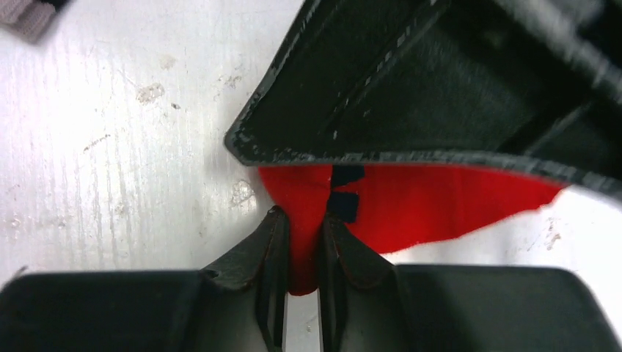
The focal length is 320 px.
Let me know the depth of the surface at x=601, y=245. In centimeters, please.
approximately 22.8 centimeters

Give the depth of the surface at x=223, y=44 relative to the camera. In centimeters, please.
approximately 15.2 centimeters

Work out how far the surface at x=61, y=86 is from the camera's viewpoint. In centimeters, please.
approximately 12.9 centimeters

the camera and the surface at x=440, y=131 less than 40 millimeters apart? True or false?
false

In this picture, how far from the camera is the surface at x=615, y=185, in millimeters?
approximately 70 millimeters

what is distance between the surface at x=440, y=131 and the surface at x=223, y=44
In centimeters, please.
approximately 11.5 centimeters

